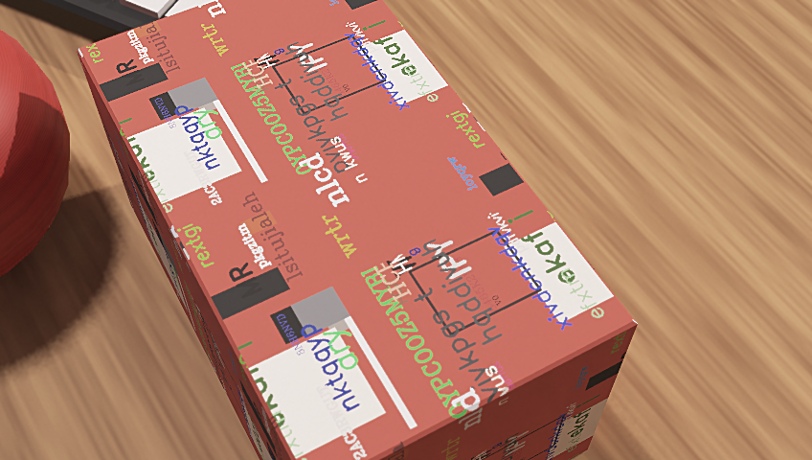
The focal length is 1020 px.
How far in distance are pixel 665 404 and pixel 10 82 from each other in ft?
0.638

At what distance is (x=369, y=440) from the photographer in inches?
7.92

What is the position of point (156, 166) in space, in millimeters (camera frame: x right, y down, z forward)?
(-58, -15, 239)

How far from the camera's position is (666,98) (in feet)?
1.138

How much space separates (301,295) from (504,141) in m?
0.135

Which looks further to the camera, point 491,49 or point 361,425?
point 491,49

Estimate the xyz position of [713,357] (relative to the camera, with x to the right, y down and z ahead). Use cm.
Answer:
(8.7, 3.6, 29.1)

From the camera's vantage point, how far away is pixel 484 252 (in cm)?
22.7

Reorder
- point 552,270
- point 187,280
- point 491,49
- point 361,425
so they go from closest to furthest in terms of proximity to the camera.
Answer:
point 361,425
point 552,270
point 187,280
point 491,49

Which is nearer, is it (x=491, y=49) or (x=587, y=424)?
(x=587, y=424)

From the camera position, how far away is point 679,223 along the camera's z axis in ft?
1.040

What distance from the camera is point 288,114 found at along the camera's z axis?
249mm

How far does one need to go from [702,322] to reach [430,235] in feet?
0.356

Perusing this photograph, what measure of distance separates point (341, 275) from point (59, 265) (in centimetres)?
12.2

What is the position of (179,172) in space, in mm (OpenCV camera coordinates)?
(-53, -13, 238)

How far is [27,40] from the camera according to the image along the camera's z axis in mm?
359

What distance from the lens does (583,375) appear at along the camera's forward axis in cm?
22.5

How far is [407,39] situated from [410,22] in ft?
0.345

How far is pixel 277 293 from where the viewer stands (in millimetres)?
220

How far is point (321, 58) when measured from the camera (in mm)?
260

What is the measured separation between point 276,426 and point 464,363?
4.0 cm

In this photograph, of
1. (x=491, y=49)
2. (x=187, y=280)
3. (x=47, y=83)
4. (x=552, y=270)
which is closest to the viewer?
(x=552, y=270)
